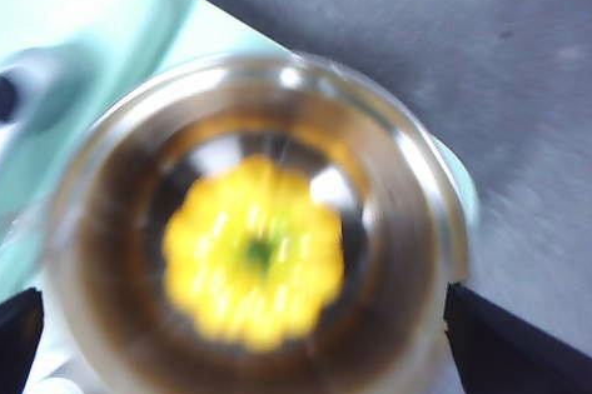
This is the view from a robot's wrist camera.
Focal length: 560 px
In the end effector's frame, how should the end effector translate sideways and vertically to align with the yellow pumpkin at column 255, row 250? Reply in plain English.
To line the gripper up with the yellow pumpkin at column 255, row 250 in its own frame, it should move 0.4 cm right and 4.3 cm down.

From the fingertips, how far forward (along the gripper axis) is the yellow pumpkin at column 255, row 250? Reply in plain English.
The gripper's remaining advance to be level with the yellow pumpkin at column 255, row 250 is 10.0 cm.

